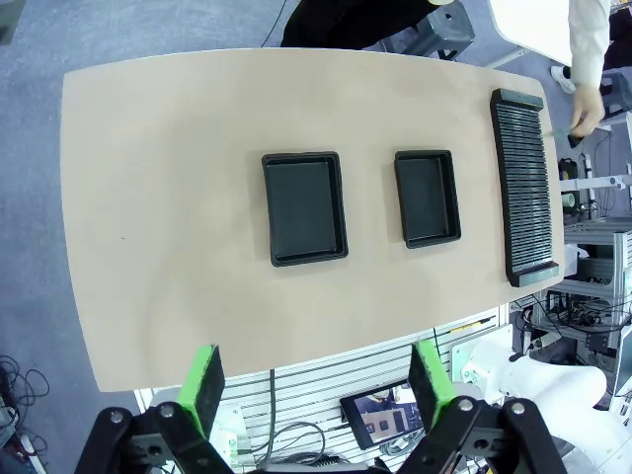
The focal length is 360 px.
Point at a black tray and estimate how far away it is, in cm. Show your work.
Location: (303, 185)
Endpoints: (299, 154), (310, 262)
Apparent size = √((310 - 299)² + (262 - 154)²) = 109 px
True size ≈ 18.9 cm
Distance from the camera = focal length · true size / apparent size = 360 · 18.9 / 109 = 62.4 cm
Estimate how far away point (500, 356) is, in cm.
84.0
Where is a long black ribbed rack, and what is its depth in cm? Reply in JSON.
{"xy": [529, 264], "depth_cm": 78.7}
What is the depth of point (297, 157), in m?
0.60
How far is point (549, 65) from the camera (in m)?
2.07
